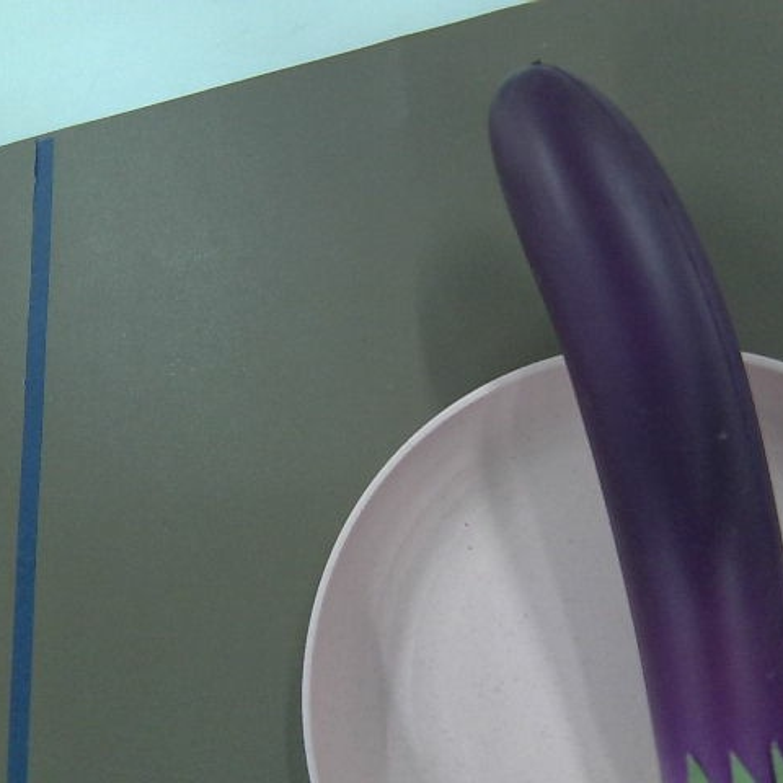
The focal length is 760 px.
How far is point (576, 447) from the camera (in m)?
0.24
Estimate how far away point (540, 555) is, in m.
0.24
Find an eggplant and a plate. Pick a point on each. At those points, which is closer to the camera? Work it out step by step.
Eggplant: pixel (609, 240), depth ≈ 17.8 cm
Plate: pixel (472, 656), depth ≈ 24.5 cm
Comparison: 17.8 < 24.5
Closer: eggplant
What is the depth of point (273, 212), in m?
0.30
